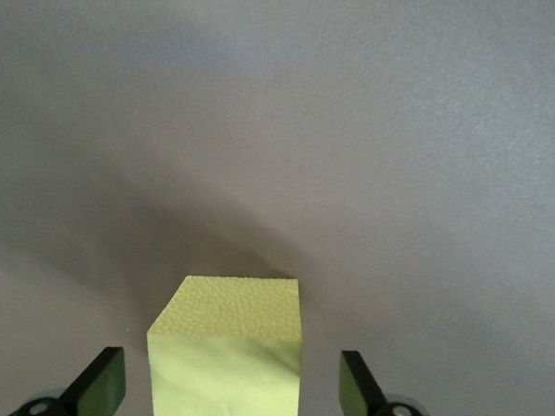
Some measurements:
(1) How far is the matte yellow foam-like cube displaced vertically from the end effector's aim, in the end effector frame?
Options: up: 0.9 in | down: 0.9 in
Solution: up: 0.9 in
